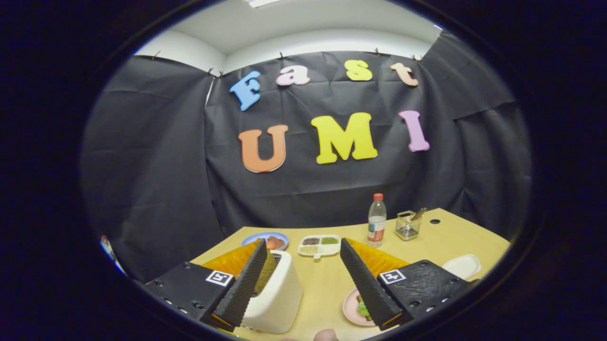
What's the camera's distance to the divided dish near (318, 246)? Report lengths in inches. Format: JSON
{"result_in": 20.6}

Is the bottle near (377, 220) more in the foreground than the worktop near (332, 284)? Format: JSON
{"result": false}

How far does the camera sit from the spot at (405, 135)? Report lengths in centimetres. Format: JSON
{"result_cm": 79.2}

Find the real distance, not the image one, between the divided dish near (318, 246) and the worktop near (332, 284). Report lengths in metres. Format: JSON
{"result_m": 0.219}

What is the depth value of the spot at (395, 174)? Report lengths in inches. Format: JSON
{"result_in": 32.2}

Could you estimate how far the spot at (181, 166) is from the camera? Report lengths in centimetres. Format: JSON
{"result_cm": 67.0}

